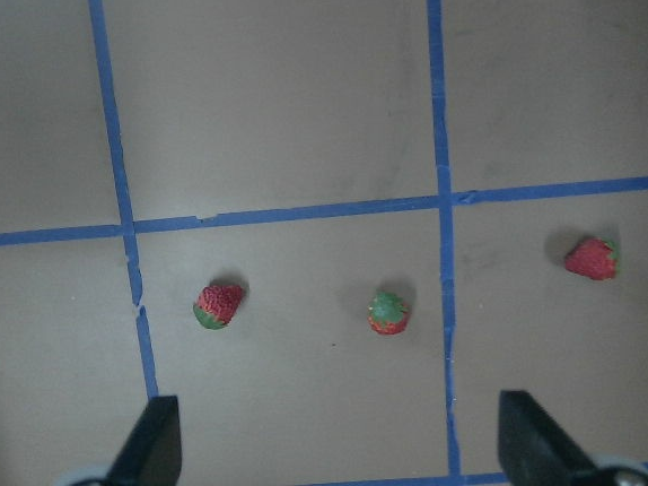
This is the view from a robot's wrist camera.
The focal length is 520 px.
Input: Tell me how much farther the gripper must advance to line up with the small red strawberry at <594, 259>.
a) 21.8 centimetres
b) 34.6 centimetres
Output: a)
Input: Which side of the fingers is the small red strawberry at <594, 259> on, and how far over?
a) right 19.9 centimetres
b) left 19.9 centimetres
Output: a)
